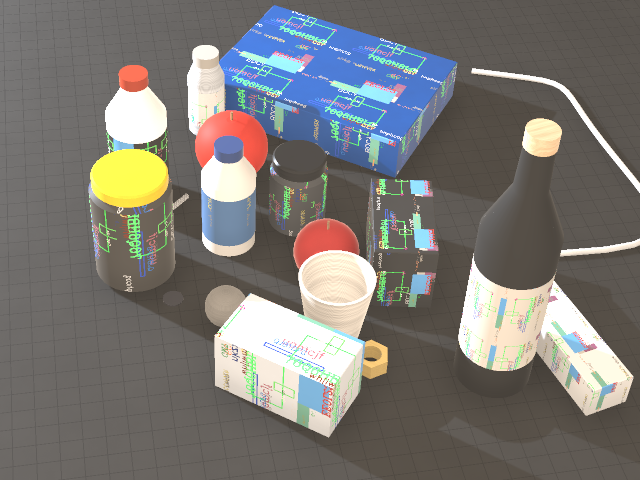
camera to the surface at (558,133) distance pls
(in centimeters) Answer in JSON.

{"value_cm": 102}

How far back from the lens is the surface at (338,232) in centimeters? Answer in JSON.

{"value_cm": 128}

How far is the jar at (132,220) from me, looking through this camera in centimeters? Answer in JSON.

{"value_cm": 121}

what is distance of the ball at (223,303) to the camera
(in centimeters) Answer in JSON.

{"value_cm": 123}

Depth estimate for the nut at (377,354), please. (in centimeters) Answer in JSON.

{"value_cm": 123}

